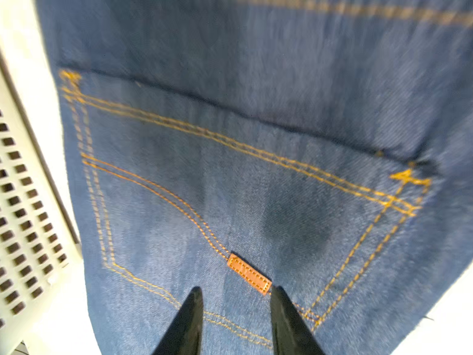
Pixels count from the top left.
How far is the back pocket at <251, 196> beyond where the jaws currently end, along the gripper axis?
about 36 mm
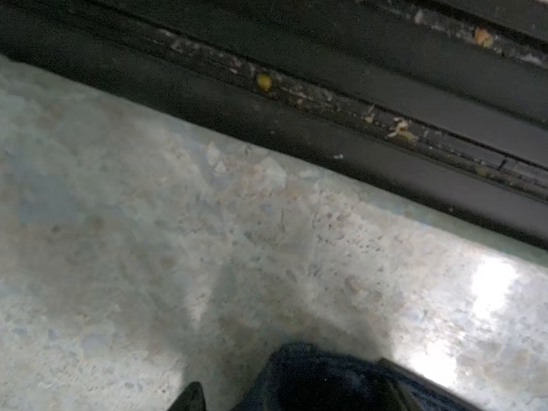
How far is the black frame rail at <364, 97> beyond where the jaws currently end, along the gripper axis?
about 29 mm
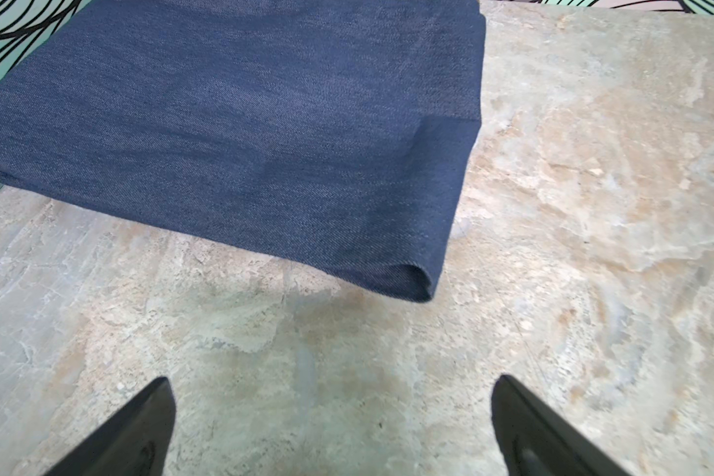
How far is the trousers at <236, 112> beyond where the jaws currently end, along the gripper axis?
about 162 mm
